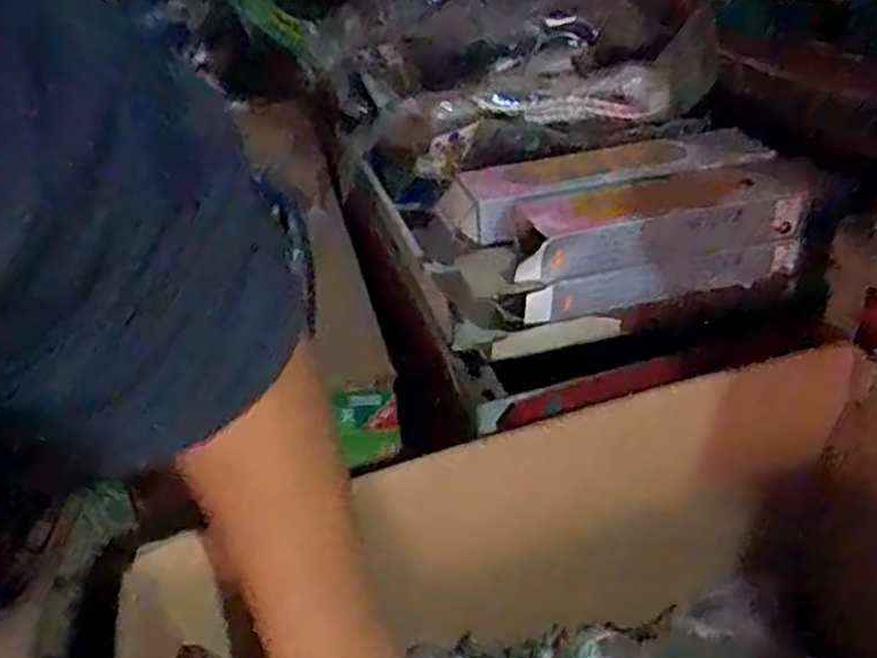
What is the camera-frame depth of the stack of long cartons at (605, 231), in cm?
54.6
